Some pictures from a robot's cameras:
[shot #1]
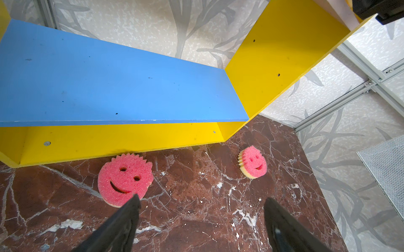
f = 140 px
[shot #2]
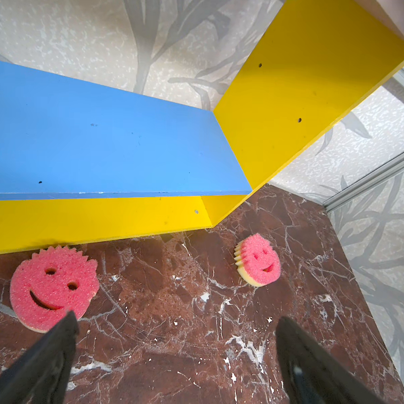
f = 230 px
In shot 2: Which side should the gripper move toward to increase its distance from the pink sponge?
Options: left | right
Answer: right
